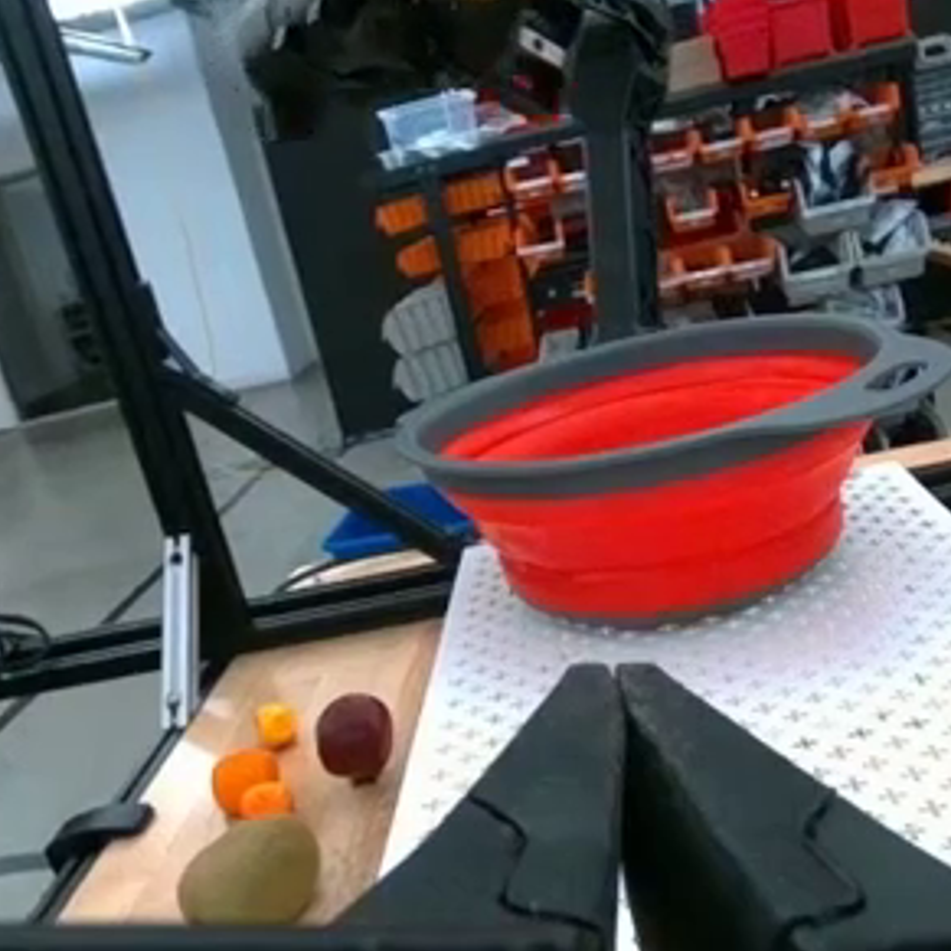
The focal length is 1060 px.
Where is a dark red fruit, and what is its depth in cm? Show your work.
Position in the image: (351, 733)
Endpoints: (352, 694), (352, 779)
Span in pixels = 779 - 694 = 85 px
Real span ≈ 4.9 cm
Depth = focal length * real span / span in pixels = 1060 * 4.9 / 85 = 61.1 cm
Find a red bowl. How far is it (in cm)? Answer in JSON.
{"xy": [642, 465], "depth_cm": 33.9}
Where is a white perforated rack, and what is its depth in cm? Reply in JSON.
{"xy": [910, 678], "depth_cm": 32.8}
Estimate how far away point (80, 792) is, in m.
2.753
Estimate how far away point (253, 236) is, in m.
5.796
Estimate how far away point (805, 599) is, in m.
0.391
